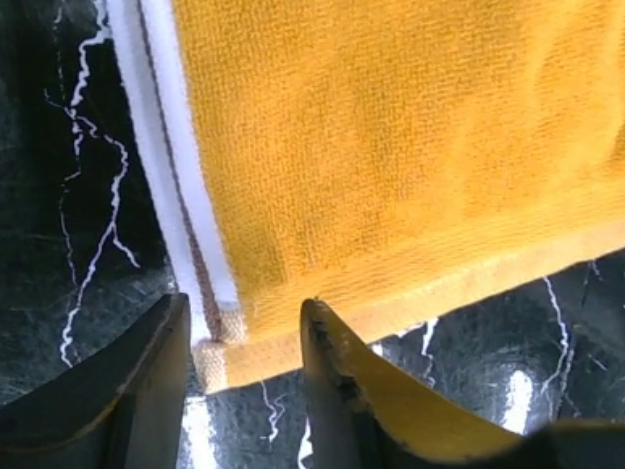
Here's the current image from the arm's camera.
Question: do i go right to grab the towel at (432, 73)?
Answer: yes

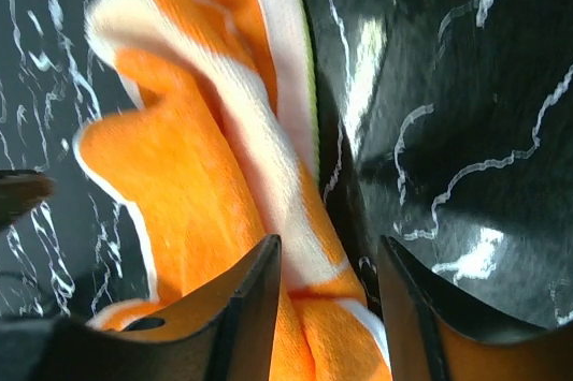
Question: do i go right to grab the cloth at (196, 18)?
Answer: no

